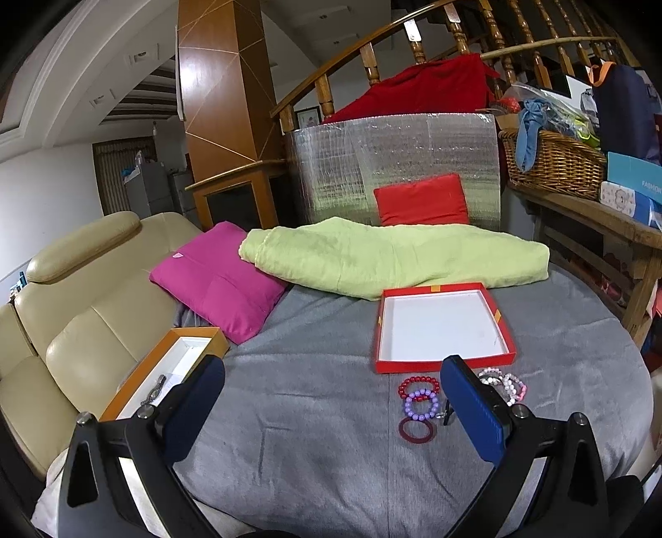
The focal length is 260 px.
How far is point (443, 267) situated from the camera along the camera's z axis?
636 millimetres

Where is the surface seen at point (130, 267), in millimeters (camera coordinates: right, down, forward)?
(-675, -58, 663)

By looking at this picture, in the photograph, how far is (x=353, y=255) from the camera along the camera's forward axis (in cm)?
71.9

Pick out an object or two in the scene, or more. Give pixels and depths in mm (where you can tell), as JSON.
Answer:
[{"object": "orange box", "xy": [166, 373], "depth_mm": 521}, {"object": "beige sofa", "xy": [82, 298]}, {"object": "pink cushion", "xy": [218, 280], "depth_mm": 655}, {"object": "red cushion", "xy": [422, 199], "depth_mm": 1033}, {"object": "green folded blanket", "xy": [392, 256], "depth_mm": 686}, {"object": "dark red bangle", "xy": [417, 431]}]

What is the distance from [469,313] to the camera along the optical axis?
20.69 inches

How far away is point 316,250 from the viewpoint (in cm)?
69.4

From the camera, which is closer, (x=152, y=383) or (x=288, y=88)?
(x=152, y=383)

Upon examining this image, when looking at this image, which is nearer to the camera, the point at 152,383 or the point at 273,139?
the point at 152,383

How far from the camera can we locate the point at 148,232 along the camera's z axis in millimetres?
824

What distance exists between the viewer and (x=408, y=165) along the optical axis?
104.6 centimetres

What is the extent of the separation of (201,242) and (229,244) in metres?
0.097

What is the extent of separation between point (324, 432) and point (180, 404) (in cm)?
34.1

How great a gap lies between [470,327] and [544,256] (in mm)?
357

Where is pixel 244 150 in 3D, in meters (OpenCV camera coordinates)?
(-0.379, -0.588, 0.958)

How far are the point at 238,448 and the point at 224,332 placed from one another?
331 mm

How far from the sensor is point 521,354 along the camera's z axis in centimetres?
37.8

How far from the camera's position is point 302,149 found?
1.099 meters

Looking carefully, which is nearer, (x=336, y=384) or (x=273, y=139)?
(x=336, y=384)
